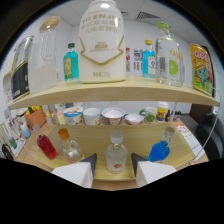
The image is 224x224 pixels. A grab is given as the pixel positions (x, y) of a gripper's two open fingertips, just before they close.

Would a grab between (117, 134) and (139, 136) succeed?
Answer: No

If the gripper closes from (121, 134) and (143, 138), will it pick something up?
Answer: No

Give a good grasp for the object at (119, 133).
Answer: [[104, 150], [129, 150]]

